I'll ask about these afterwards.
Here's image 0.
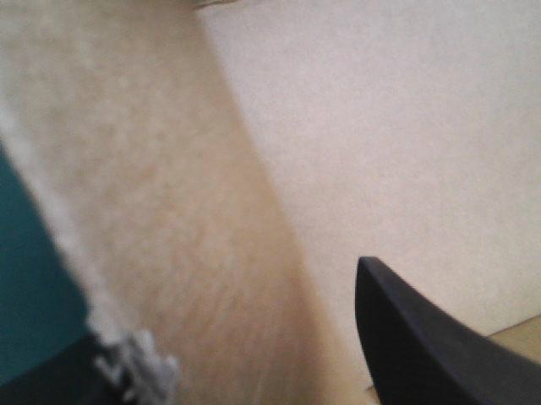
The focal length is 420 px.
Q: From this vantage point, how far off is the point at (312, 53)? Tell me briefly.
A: I'd say 6.3 inches.
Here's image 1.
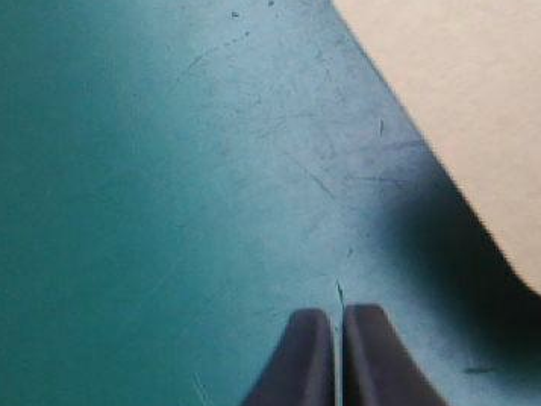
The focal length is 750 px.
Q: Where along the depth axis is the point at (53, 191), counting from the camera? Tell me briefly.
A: Estimated at 11.1 inches.
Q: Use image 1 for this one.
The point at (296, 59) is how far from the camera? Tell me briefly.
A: It's roughly 11.5 inches from the lens.
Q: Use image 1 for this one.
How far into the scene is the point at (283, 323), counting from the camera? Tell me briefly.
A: Depth: 9.6 inches.
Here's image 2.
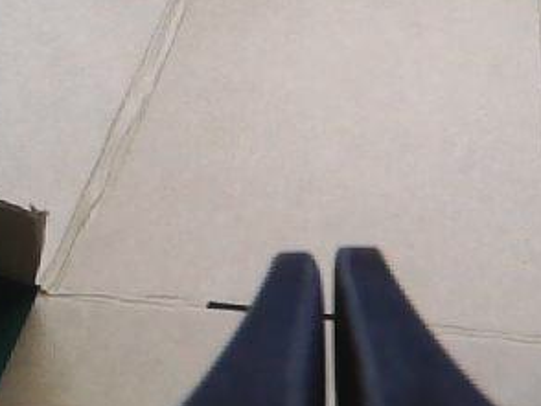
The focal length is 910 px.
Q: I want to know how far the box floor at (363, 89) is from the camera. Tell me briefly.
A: 14.4 inches, roughly.
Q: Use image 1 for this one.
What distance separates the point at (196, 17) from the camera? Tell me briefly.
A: 12.2 inches or so.
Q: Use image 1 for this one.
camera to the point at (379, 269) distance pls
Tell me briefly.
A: Its depth is about 9.7 inches.
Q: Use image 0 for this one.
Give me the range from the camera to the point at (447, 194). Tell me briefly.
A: Estimated at 7.2 inches.
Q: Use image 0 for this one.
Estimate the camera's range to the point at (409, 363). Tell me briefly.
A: 3.2 inches or so.
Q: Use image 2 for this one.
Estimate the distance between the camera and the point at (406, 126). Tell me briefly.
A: The camera is 13.9 inches from the point at (406, 126).
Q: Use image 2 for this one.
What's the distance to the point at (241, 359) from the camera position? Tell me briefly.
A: The camera is 3.7 inches from the point at (241, 359).
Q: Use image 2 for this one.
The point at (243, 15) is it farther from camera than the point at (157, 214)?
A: Yes.
